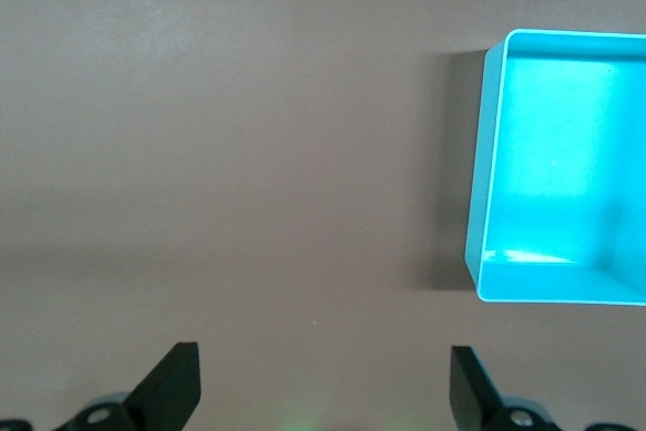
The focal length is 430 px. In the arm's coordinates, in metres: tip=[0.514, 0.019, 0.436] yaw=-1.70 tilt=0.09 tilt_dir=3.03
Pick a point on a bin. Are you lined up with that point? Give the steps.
Bin: pixel (484, 174)
Going straight down, the gripper lands at: (345, 174)
Error right in the image: about 0.180 m
Error up in the image: about 0.004 m
Image right, in the arm's axes = (cos(yaw), sin(yaw)) = (cos(-1.70), sin(-1.70)) = (-0.129, -0.992)
Image up, in the arm's axes = (-sin(yaw), cos(yaw)) = (0.992, -0.129)
Move = error right * image right + error up * image up = 0.180 * (-0.129, -0.992) + 0.004 * (0.992, -0.129) = (-0.019, -0.179) m
Goal = tip + move = (0.514, 0.019) + (-0.019, -0.179) = (0.495, -0.160) m
Length of the move = sqrt((-0.019)^2 + (-0.179)^2) = 0.180 m
Lined up (within 0.02 m)? 0.180 >= 0.02, so no
